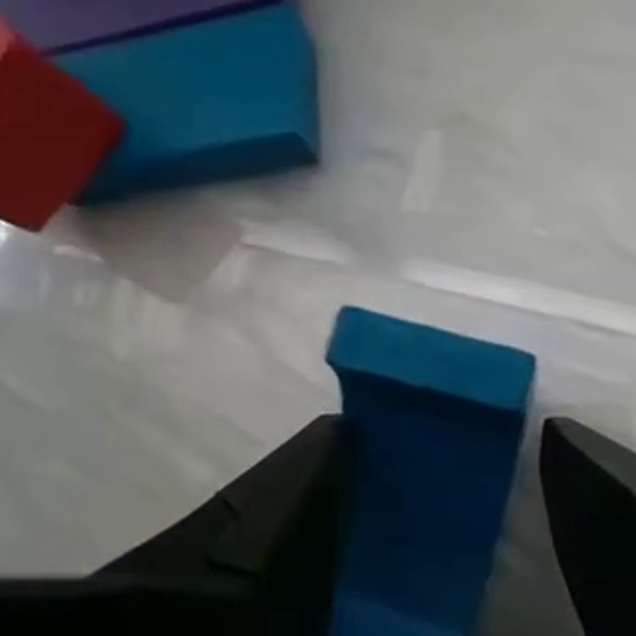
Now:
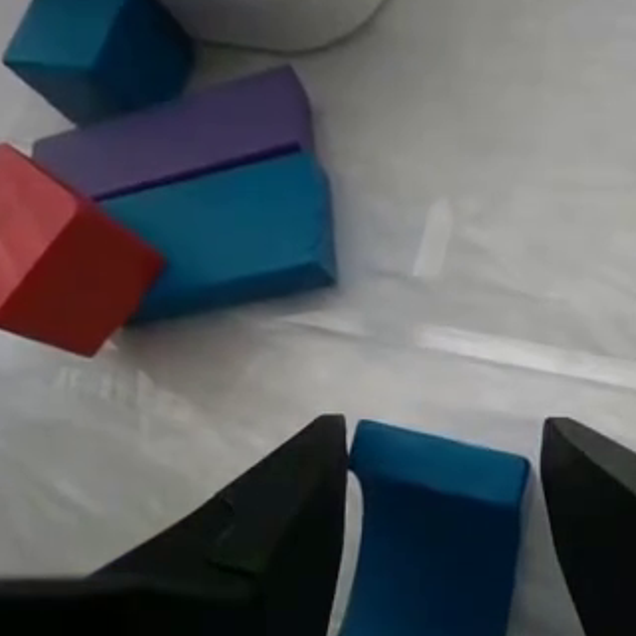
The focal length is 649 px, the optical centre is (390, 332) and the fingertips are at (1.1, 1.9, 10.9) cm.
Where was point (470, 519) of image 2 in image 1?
[462, 425]
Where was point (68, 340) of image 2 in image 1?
[9, 210]
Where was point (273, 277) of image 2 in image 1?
[247, 148]
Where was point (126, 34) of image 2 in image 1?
out of view
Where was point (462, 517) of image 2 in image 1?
[449, 420]
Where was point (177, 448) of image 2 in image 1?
[139, 342]
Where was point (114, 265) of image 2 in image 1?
[59, 122]
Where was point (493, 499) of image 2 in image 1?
[491, 401]
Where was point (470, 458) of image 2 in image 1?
[465, 353]
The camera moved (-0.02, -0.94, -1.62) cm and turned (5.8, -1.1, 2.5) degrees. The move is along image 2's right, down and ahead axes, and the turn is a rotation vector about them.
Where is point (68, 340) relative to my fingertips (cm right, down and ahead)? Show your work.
Match in image 1: (9, 210)
Lens distortion: small
Corrected for the turn = (9, 210) rotated by (-5.8, 1.1, -2.5) degrees = (27, 294)
Shift in y = 294 − 340 = -46 px
Pixels from centre = 294 − 332 = -38 px
Depth = (focal length × move down − pixels from centre × move ahead) ÷ shift = (649 × (-0.94) − (-38) × (-1.62)) ÷ (-46) = (-610.06 − 61.56) ÷ (-46) = -671.62 ÷ (-46) = 14.6 cm
Right of the camera = (x − centre x) × depth ÷ focal length = (68 − 390) × 14.6 ÷ 649 = -7.2 cm
Down from the camera = (y − centre y) × depth ÷ focal length = (340 − 332) × 14.6 ÷ 649 = 0.2 cm
Offset = (right, down, depth) − fingertips = (-7.2, 0.2, 14.6) − (1.1, 1.9, 10.9) = (-8.3, -1.7, 3.7) cm
Between the fingers? no
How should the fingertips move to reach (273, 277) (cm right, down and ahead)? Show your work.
Match in image 1: (247, 148)
Lens distortion: small
Corrected for the turn = (247, 148) rotated by (-5.8, 1.1, -2.5) degrees = (257, 224)
Shift in y = 224 − 277 = -53 px
Pixels from centre = 224 − 332 = -108 px
Depth = (focal length × move down − pixels from centre × move ahead) ÷ shift = (649 × (-0.94) − (-108) × (-1.62)) ÷ (-53) = (-610.06 − 174.96) ÷ (-53) = -785.02 ÷ (-53) = 14.8 cm
Right of the camera = (x − centre x) × depth ÷ focal length = (273 − 390) × 14.8 ÷ 649 = -2.7 cm
Down from the camera = (y − centre y) × depth ÷ focal length = (277 − 332) × 14.8 ÷ 649 = -1.3 cm
Offset = (right, down, depth) − fingertips = (-2.7, -1.3, 14.8) − (1.1, 1.9, 10.9) = (-3.8, -3.2, 3.9) cm
Between the fingers? no
